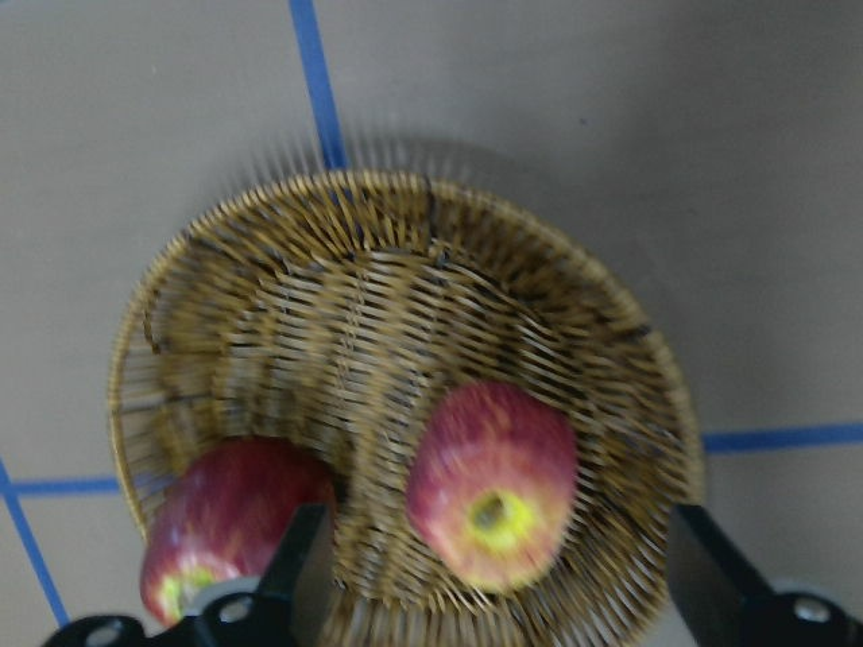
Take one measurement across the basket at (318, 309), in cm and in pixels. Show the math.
Real size ≈ 24.6 cm
Opposite edges: (109, 406), (690, 411)
Apparent size = sqrt((690 - 109)^2 + (411 - 406)^2) = 581 px
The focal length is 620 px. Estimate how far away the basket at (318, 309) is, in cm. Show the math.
Distance = focal length * real size / apparent size = 620 * 24.6 / 581 = 26.3 cm
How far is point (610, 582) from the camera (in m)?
0.27
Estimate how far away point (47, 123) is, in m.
0.26
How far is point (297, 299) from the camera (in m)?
0.28
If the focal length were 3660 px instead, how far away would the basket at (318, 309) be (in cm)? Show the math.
Distance = focal length * real size / apparent size = 3660 * 24.6 / 581 = 155.0 cm
